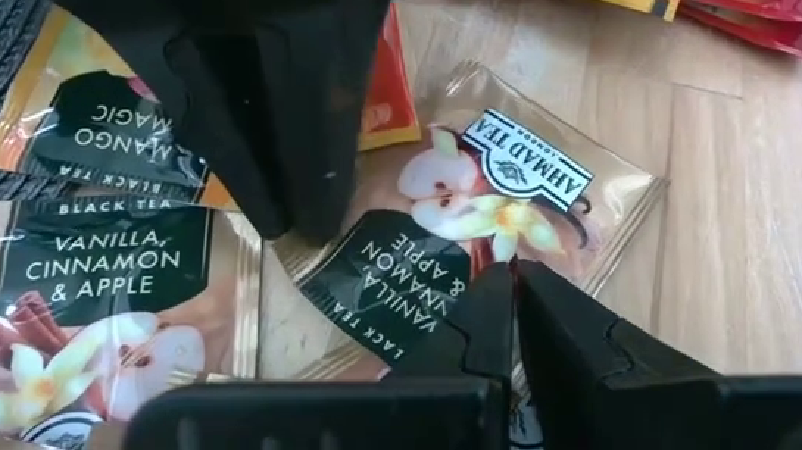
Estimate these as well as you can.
If someone who confuses left with right were asked to point at the object on the right here, which would they point at, the red sachet at pixel [792, 37] or the white logo at pixel [530, 171]? The white logo
To crop this photo so the red sachet at pixel [792, 37] stays in but the white logo at pixel [530, 171] is cut off, which side should I trim from, left or right? Left
Which of the white logo at pixel [530, 171] or the red sachet at pixel [792, 37] sits with a smaller gap to the image's lower border? The white logo
